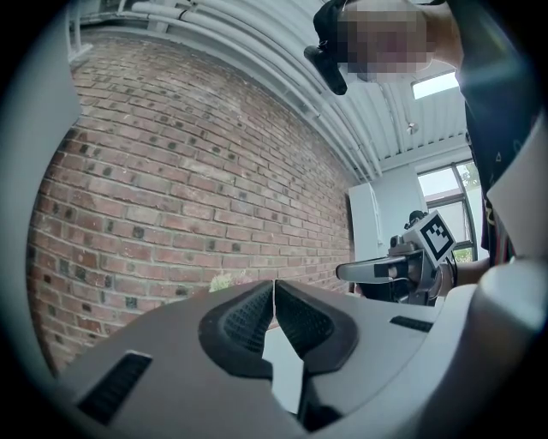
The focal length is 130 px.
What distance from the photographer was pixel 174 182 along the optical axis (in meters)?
0.42

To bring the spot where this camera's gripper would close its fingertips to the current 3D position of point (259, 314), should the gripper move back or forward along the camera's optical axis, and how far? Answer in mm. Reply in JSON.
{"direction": "back", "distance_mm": 31}

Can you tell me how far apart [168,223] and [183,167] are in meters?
0.23

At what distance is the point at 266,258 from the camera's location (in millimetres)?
643

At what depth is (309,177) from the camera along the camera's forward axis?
3.498 ft

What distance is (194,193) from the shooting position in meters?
0.47

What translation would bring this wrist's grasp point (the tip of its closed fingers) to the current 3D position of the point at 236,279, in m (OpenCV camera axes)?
(-0.130, 0.147, 0.274)

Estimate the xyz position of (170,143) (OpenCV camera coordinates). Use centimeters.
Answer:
(-43.8, -31.2, 41.8)

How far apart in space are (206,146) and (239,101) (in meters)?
0.50

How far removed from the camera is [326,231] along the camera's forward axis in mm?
1104

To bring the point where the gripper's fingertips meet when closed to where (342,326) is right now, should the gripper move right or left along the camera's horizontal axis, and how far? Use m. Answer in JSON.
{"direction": "right", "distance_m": 0.020}

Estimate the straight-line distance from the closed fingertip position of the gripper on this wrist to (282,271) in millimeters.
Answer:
633

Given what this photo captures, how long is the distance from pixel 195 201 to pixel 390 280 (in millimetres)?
601

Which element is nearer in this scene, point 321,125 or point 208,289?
point 208,289

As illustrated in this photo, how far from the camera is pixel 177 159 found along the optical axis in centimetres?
43.4

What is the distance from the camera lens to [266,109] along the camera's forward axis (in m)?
0.88

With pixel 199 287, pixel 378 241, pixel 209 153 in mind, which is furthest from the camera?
pixel 378 241

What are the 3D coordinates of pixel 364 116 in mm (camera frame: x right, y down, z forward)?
(1415, -1603, 1498)

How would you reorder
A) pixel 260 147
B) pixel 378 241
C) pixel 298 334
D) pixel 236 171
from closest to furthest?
pixel 298 334, pixel 236 171, pixel 260 147, pixel 378 241

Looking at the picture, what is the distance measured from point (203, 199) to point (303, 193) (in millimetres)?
703

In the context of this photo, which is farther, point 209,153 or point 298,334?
point 209,153

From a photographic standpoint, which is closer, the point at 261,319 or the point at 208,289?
the point at 261,319

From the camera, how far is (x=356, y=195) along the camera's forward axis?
4.920 feet

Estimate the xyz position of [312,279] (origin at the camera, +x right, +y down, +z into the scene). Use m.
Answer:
(0.268, 0.443, 0.863)

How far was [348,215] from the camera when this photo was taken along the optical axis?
1.59 m

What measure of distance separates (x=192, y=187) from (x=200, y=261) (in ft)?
0.96

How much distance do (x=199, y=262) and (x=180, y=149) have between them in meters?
0.47
